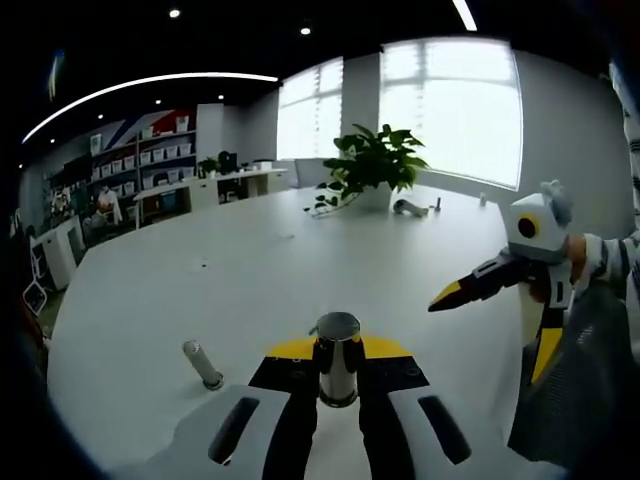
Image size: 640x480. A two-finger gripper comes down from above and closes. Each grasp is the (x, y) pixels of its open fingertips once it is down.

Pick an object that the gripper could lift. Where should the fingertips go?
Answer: [[178, 370], [226, 355]]

